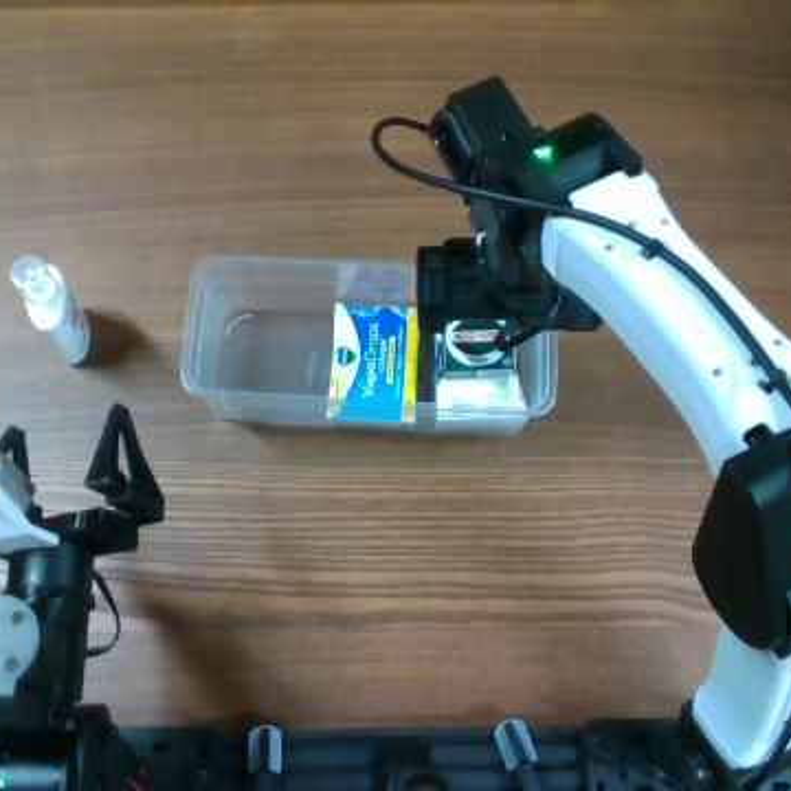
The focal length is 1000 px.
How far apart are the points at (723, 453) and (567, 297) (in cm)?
28.3
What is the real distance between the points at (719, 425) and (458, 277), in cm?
30.4
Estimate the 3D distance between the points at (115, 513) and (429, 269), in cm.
29.7
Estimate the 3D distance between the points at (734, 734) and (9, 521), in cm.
50.4
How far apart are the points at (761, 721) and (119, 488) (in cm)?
43.7
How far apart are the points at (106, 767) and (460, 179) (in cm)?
47.2
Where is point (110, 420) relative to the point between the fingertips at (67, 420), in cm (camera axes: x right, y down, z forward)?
4.2, -0.1, -3.5
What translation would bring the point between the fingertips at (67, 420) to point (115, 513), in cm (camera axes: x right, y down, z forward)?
4.5, 6.5, -3.3
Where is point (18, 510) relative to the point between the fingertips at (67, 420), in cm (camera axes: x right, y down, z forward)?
-1.6, 6.1, -6.0
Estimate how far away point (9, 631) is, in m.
0.591
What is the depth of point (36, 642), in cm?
58.9
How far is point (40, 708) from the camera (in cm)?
62.0
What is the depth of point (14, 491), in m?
0.767
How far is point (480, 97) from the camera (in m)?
0.648
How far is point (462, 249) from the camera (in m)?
0.755
